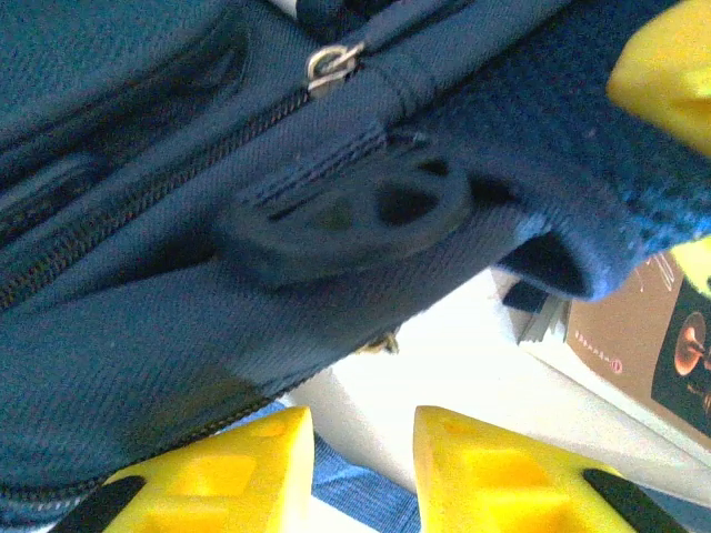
**Checking: how far is pixel [636, 315] from my camera right now?
(a) 0.120 metres
(b) 0.228 metres**
b

**Checking: how far is pixel [141, 473] from my camera right now?
(a) 0.041 metres
(b) 0.026 metres
(c) 0.065 metres**
c

**Checking: how far is pixel [172, 412] from my camera right now?
(a) 0.125 metres
(b) 0.063 metres
(c) 0.016 metres
(d) 0.032 metres**
b

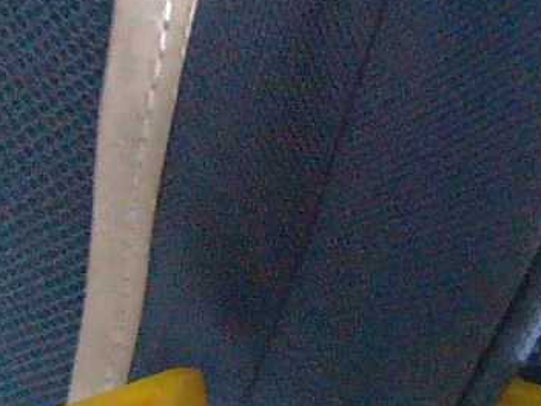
**Checking: how far is pixel [253, 264] from my camera right now?
(a) 0.131 metres
(b) 0.092 metres
(c) 0.184 metres**
b

**Checking: how far is pixel [458, 198] from my camera right now?
(a) 0.113 metres
(b) 0.075 metres**
b

**Checking: how far is pixel [84, 150] from my camera right now?
(a) 0.161 metres
(b) 0.053 metres
(c) 0.092 metres
(d) 0.283 metres**
c

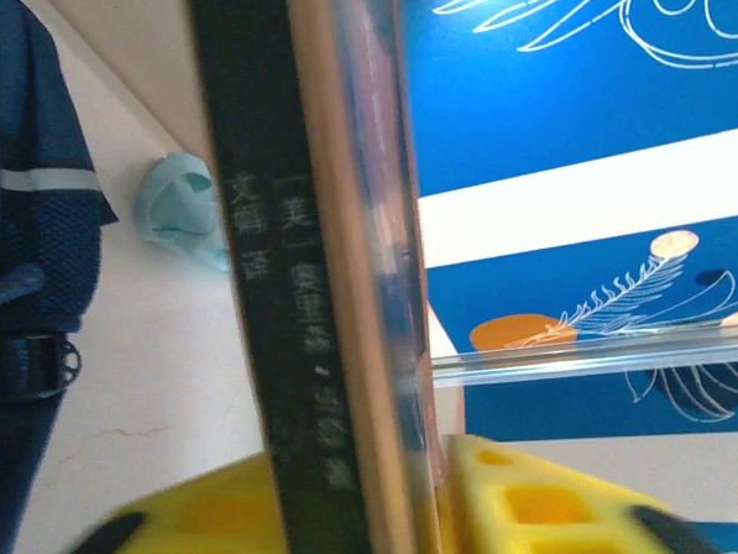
**Checking: how far is pixel [673, 379] from my camera right now?
(a) 1.229 metres
(b) 0.229 metres
(c) 0.702 metres
(d) 0.401 metres**
c

**Checking: how far is pixel [619, 24] from my camera right now?
(a) 0.354 metres
(b) 0.185 metres**
a

**Checking: how far is pixel [694, 388] from my camera right now?
(a) 0.685 metres
(b) 0.331 metres**
a

